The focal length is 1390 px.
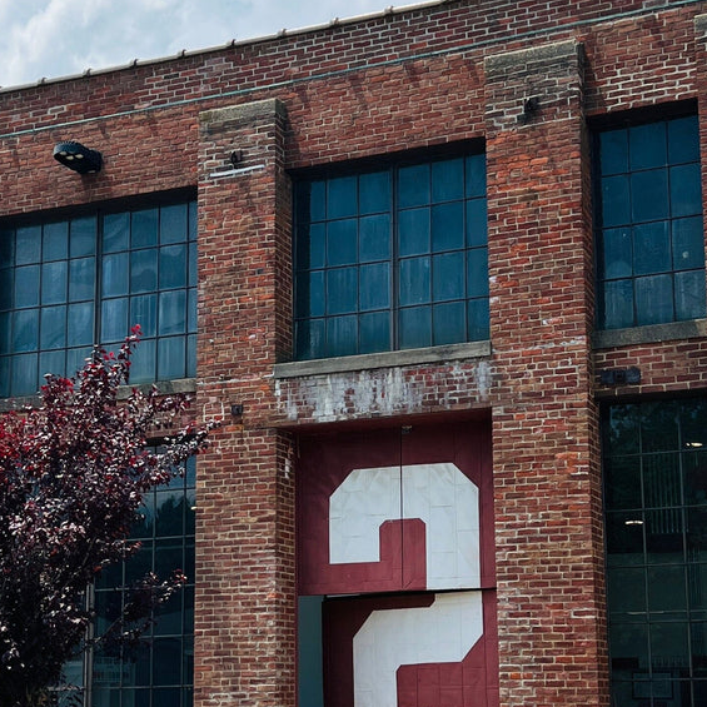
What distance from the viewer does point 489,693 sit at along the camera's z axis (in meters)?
13.9

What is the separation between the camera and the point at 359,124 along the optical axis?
15406mm

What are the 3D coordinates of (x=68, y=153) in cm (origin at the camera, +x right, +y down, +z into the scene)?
(-328, -229, 1621)

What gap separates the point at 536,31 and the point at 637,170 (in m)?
1.83

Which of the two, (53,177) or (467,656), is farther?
(53,177)

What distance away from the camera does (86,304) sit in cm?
1656

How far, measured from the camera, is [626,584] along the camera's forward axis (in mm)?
13475

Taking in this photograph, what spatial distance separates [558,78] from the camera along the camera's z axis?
14347 millimetres

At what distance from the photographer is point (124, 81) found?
659 inches

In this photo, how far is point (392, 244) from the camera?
15.3 m

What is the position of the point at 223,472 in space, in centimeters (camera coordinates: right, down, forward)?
(-140, 128, 1493)

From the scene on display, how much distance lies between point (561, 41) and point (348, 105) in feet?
8.00

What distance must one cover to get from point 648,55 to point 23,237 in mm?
7735

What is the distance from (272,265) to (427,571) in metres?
3.69

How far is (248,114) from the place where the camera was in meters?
15.7

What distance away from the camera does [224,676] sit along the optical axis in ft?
47.2

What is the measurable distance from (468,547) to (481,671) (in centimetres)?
126

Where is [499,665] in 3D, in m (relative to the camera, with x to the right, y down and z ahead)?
(1.43, 3.03, 13.42)

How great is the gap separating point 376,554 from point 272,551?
1.10m

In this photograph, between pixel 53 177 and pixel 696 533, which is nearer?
pixel 696 533
